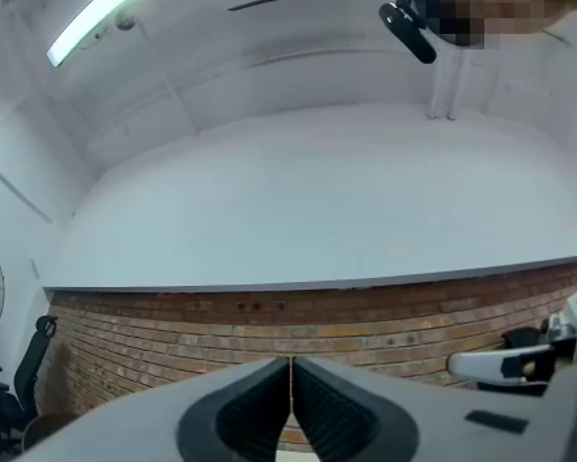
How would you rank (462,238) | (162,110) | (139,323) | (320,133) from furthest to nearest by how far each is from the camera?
(162,110)
(320,133)
(139,323)
(462,238)

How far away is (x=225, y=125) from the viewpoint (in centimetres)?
181.7

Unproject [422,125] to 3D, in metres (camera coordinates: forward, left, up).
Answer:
(1.265, -1.001, 0.823)

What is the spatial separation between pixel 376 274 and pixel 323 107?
1605mm

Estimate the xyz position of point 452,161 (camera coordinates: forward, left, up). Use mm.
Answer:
(988, -991, 455)

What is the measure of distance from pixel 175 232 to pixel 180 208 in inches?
8.10

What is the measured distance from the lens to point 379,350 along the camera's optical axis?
635mm

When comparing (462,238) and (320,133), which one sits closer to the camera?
(462,238)

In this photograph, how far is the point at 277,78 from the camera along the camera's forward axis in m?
1.532

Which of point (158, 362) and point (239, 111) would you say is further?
point (239, 111)

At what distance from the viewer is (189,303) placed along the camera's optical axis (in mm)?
906

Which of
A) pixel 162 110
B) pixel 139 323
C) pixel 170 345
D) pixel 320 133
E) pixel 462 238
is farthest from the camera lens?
pixel 162 110

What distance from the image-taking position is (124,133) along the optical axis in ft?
5.943

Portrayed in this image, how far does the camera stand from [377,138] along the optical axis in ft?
3.980

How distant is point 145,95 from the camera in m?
1.544

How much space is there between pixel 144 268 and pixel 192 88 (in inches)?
65.64

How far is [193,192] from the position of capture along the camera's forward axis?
1.229 m

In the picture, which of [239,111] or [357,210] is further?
[239,111]

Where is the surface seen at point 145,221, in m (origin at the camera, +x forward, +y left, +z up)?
(1.177, 0.972, 0.090)

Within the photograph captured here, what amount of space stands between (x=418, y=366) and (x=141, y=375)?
4.199 feet

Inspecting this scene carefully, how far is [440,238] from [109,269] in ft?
6.011

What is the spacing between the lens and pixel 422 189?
2.920ft

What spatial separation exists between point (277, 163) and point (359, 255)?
779 millimetres
